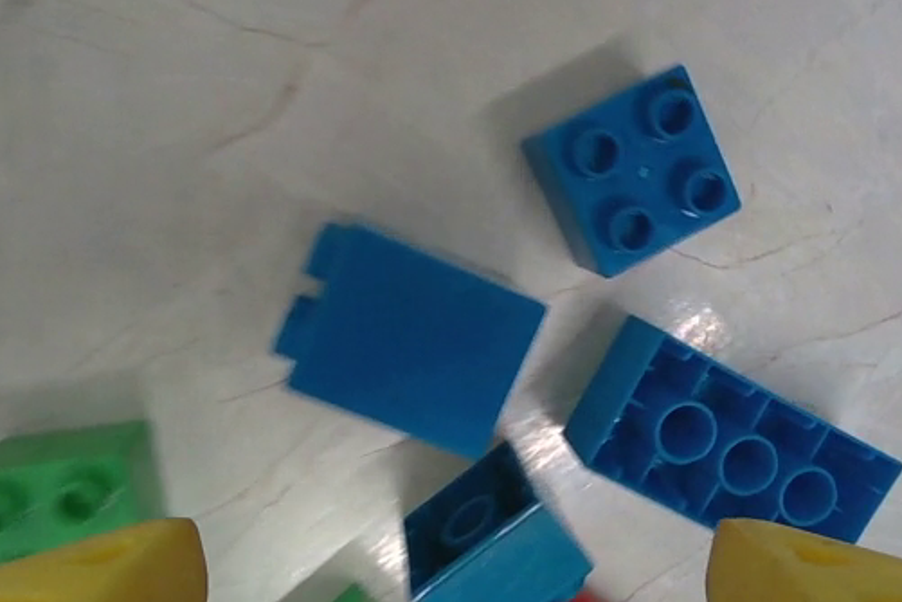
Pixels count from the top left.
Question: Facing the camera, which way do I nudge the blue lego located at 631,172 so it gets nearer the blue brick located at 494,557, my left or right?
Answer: right

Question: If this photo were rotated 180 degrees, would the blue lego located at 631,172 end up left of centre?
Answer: yes

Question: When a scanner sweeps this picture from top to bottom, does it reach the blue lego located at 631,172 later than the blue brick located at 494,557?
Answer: no

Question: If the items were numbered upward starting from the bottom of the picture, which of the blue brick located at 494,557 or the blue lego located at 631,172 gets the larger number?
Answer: the blue lego

